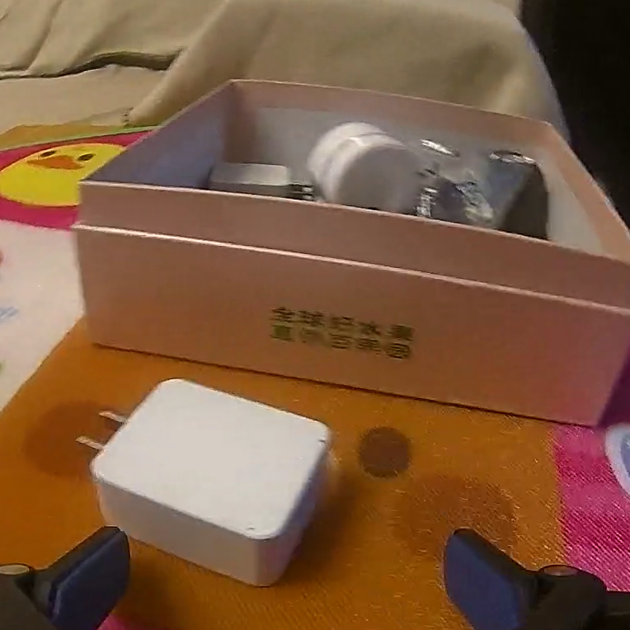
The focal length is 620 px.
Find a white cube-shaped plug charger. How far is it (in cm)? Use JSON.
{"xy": [214, 484], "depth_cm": 15.4}
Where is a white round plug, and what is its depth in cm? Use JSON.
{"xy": [359, 166], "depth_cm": 28.8}
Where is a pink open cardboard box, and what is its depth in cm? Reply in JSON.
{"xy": [359, 340], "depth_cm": 20.6}
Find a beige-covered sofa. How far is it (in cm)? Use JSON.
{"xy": [78, 43], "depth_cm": 100.8}
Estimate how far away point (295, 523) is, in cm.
15.4
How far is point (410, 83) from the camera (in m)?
0.43
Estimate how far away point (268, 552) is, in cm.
14.7
